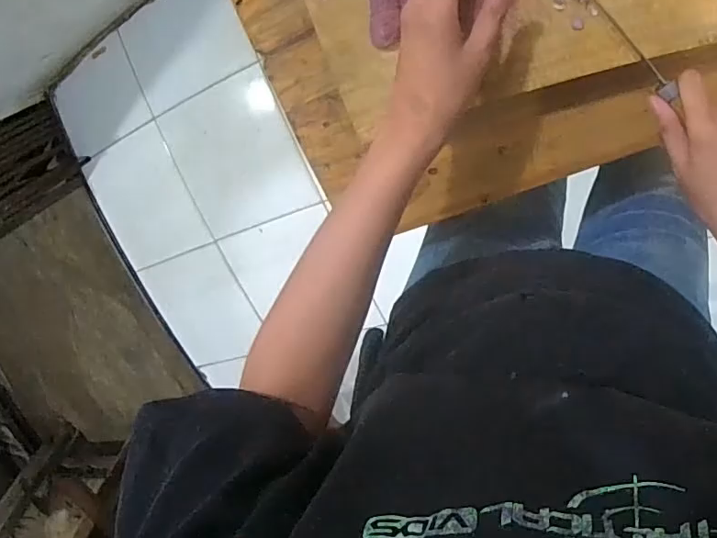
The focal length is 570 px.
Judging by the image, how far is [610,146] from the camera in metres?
0.475

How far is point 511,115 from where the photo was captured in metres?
0.474

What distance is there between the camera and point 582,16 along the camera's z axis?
0.380m

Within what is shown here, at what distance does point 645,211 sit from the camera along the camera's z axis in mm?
542

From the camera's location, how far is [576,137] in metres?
0.474

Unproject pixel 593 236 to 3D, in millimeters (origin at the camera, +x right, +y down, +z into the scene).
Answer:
(257, -35, 582)

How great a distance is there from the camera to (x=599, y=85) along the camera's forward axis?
44.1cm

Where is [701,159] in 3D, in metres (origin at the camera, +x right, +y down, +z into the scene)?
(0.243, -0.078, 0.346)

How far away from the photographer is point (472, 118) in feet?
1.599

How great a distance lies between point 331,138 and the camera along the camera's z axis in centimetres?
53.9

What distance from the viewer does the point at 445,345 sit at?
42.2 centimetres

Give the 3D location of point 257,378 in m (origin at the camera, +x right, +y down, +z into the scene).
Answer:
(-0.074, 0.076, 0.390)
